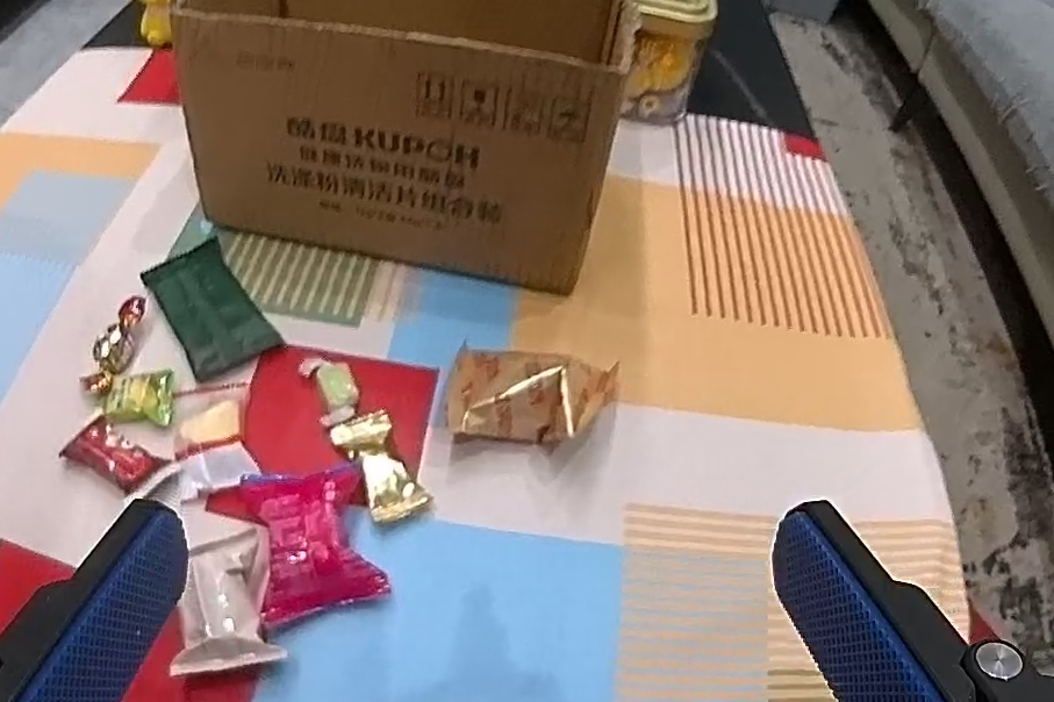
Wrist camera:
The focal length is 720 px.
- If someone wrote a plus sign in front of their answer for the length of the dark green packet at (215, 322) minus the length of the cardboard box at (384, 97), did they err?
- yes
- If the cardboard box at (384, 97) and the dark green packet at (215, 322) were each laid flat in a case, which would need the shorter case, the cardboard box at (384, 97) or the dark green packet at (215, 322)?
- the dark green packet
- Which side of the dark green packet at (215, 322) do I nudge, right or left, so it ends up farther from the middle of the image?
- right
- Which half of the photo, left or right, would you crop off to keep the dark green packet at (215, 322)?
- right
